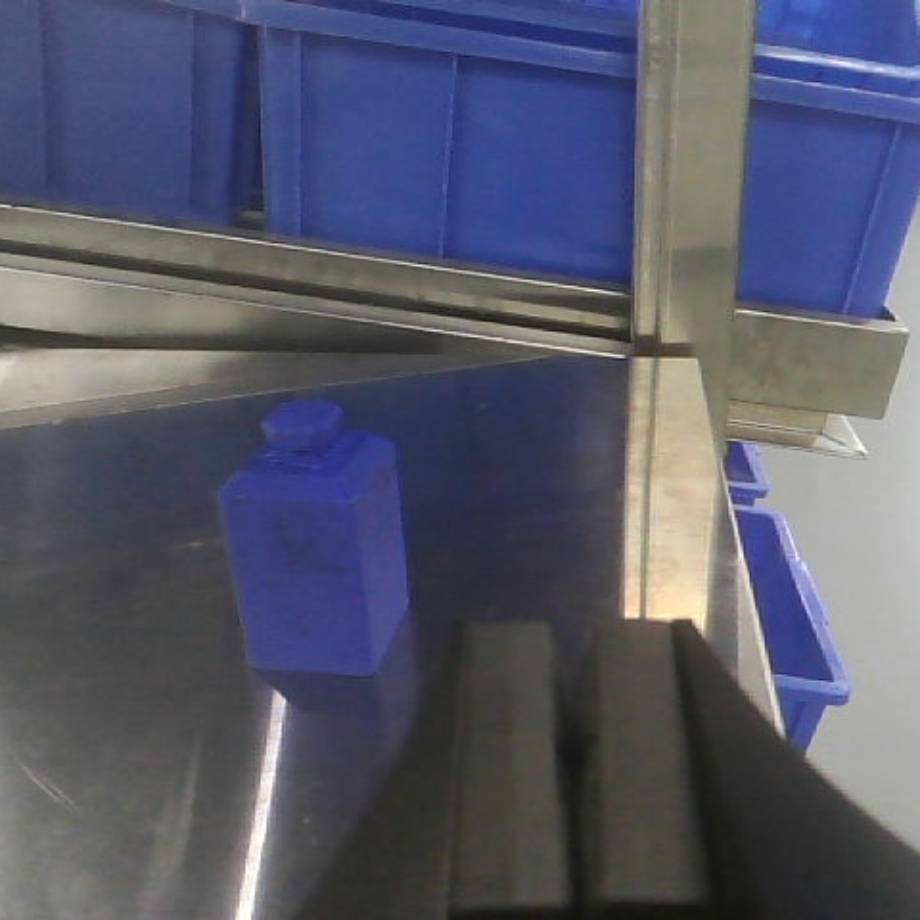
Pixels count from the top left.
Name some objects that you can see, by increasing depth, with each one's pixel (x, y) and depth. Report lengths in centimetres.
- blue rectangular bottle: [315, 545]; 29.8 cm
- blue plastic bin: [809, 671]; 95.3 cm

